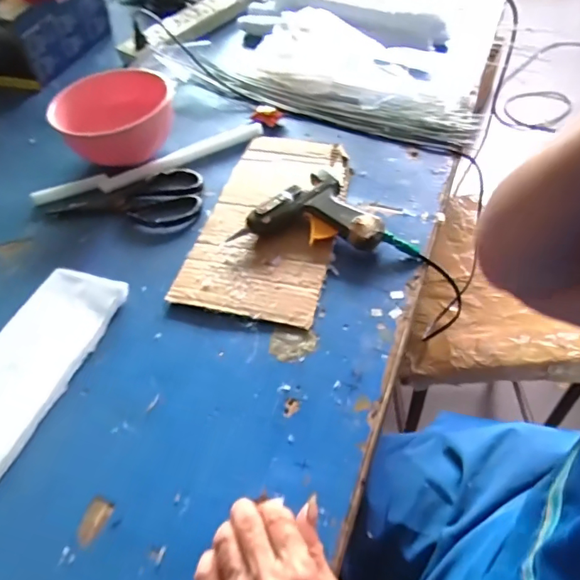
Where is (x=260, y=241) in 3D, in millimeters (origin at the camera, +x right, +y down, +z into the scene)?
(-31, -49, 489)

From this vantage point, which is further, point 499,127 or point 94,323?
point 499,127

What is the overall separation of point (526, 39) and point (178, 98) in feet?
5.20

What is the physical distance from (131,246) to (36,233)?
0.12m

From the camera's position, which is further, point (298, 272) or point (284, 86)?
point (284, 86)

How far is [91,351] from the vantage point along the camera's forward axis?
441 millimetres

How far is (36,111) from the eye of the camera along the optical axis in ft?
2.39

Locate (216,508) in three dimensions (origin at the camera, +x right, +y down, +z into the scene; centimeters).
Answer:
(-5.4, 16.0, 34.8)

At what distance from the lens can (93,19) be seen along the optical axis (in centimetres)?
81.9

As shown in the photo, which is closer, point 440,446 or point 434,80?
point 440,446

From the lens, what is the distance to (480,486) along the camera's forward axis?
1.228ft

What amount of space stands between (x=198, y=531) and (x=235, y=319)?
0.595 feet

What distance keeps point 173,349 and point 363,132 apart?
1.229ft

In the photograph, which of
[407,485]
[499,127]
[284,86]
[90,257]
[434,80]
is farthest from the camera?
[499,127]

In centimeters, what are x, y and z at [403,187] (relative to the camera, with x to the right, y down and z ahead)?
(13.1, -11.8, 54.6)

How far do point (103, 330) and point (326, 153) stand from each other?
1.084 feet

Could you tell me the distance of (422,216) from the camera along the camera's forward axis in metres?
0.52

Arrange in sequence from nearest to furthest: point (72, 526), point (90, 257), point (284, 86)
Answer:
point (72, 526) < point (90, 257) < point (284, 86)

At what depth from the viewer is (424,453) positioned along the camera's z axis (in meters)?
0.41

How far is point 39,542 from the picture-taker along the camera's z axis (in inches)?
13.54

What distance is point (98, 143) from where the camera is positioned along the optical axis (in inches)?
22.23

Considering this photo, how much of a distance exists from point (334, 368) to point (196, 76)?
0.55 metres

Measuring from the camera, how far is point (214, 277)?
47.9 cm
